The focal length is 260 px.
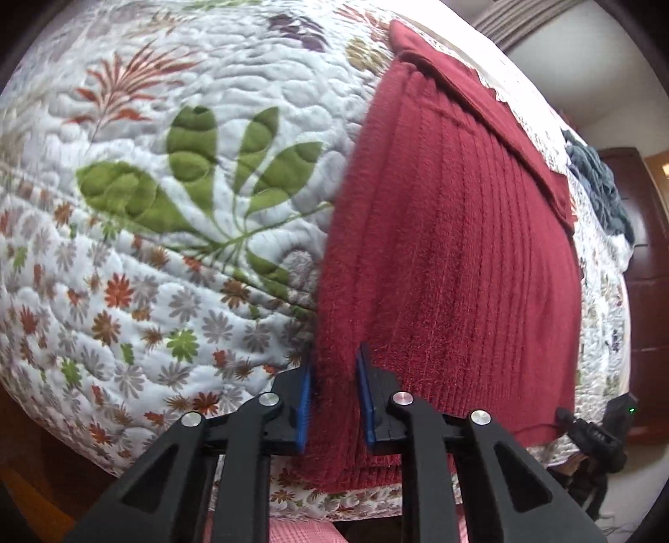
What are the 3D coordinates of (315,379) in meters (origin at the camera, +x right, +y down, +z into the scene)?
(-0.008, 0.042, 0.107)

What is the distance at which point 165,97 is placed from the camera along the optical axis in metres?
0.094

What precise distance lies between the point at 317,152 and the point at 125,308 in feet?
0.401

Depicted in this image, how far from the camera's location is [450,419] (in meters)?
0.069

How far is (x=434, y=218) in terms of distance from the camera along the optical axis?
0.156 meters

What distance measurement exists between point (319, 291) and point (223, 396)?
6.4 cm

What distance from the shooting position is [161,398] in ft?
0.260

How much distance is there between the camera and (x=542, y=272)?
233mm

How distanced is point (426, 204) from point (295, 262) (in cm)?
9.4

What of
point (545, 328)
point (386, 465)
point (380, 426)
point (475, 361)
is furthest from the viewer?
point (545, 328)

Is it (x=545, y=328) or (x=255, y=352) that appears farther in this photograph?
(x=545, y=328)

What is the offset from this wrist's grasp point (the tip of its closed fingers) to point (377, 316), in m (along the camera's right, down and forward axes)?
(0.023, -0.018, 0.002)

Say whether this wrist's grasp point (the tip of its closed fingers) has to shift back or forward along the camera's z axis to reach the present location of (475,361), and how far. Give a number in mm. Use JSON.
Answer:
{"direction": "forward", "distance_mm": 29}

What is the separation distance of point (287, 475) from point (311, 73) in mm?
245

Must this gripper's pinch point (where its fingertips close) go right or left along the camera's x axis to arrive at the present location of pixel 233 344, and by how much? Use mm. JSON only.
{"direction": "left", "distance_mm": 42}

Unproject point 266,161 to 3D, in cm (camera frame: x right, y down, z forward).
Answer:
(-3.3, -6.0, 11.3)

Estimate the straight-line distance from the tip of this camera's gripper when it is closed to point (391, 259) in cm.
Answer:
5.9

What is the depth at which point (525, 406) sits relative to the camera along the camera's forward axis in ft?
0.638

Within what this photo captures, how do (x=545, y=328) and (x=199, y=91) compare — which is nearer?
(x=199, y=91)

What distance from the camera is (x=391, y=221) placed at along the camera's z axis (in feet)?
0.465

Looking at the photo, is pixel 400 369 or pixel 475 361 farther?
pixel 475 361

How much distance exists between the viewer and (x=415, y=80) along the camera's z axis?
7.23 inches

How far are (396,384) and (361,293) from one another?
5.2 cm

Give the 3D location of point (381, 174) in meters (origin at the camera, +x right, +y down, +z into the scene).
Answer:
(0.028, -0.065, 0.140)

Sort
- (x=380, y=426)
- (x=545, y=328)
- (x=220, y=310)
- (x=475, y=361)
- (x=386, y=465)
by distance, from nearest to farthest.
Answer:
(x=380, y=426)
(x=220, y=310)
(x=386, y=465)
(x=475, y=361)
(x=545, y=328)

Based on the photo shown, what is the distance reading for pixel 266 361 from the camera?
0.110 meters

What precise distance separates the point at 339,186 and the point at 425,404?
0.116 metres
